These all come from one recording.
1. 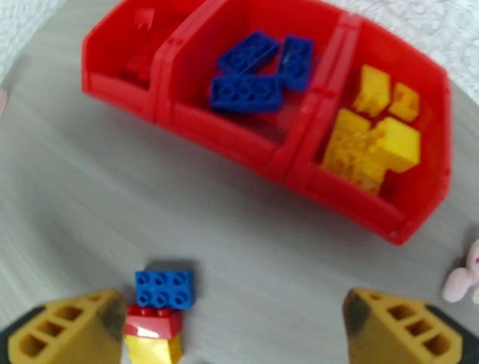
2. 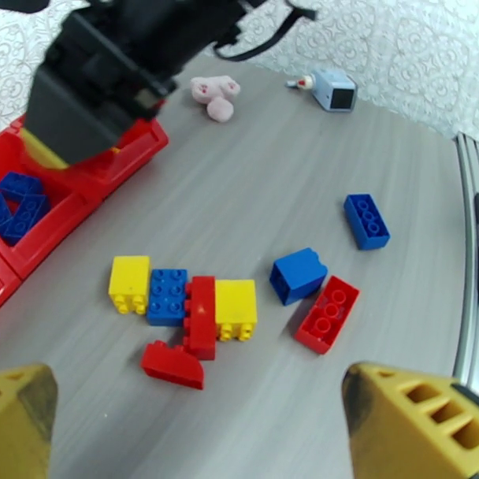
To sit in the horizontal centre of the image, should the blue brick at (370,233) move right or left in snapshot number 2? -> left
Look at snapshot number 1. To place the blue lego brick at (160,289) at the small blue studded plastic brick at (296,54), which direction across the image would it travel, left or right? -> right
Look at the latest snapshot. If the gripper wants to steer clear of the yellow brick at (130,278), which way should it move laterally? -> right
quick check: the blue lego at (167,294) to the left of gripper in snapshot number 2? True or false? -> true
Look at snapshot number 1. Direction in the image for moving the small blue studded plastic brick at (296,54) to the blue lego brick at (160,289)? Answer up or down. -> down
